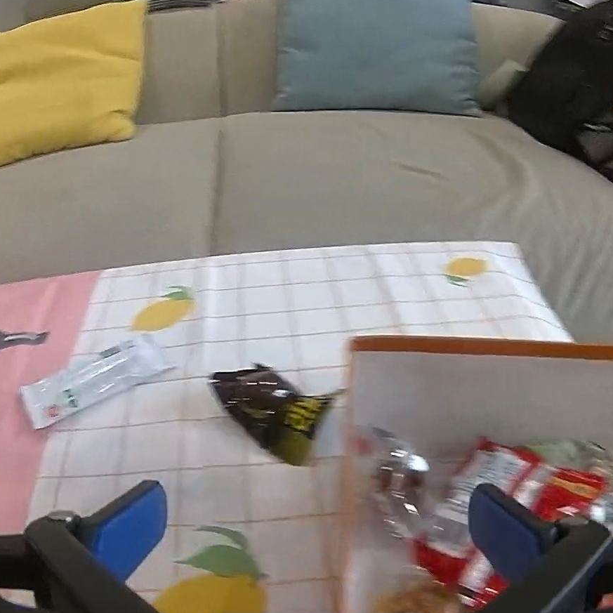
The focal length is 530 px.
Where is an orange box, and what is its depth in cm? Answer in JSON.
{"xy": [538, 350], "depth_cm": 30.4}
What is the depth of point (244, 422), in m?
0.396
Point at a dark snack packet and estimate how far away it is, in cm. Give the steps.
Pixel: (271, 413)
Edge pixels: (251, 438), (278, 373)
Span in pixels = √((278 − 251)² + (438 − 373)²) = 70 px
Physical span ≈ 5.5 cm
Depth = focal length × physical span / span in pixels = 530 × 5.5 / 70 = 41.6 cm
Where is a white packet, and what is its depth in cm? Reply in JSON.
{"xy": [95, 378], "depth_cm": 43.4}
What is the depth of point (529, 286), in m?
0.582
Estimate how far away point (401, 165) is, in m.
0.782
